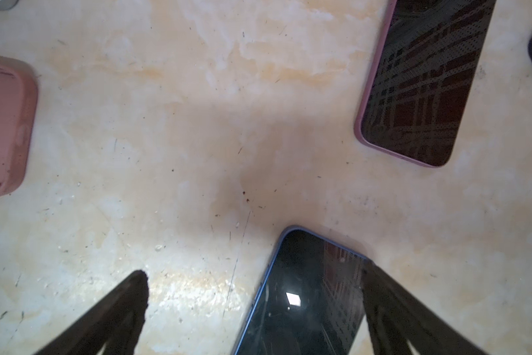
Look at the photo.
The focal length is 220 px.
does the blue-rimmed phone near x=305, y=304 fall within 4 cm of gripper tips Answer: No.
